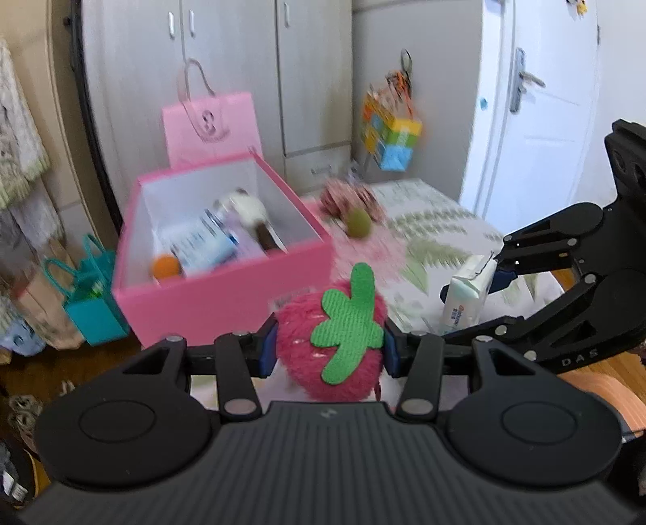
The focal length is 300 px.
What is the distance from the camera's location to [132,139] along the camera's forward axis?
83.8 cm

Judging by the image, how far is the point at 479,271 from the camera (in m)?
0.184

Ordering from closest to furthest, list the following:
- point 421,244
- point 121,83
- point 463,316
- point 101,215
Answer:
1. point 463,316
2. point 421,244
3. point 121,83
4. point 101,215

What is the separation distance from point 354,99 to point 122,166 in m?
1.003

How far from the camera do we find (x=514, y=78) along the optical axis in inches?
27.06

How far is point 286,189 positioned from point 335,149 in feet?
3.426

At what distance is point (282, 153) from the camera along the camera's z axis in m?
1.202

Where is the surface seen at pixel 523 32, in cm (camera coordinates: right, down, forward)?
(61.8, -67.9, 59.9)

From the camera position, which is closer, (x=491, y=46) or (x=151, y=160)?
(x=491, y=46)

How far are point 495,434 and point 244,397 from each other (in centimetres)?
5.9

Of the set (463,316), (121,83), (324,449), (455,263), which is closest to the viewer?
(324,449)

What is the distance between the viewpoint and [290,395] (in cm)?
25.4

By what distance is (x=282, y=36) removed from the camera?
3.019 ft

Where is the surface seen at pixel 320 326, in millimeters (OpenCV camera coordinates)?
(-2, 32, 124)

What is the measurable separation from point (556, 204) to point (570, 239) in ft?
4.758

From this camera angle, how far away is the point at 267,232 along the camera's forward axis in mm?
415

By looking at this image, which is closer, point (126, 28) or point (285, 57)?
point (126, 28)

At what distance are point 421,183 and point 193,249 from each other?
505mm

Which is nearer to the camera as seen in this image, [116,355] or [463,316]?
[463,316]

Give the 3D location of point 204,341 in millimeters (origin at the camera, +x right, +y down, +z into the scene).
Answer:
(-119, 89, 266)

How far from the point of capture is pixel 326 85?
113.2 centimetres

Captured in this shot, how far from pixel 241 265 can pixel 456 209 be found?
1.512 feet

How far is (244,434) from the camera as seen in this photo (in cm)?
5.0
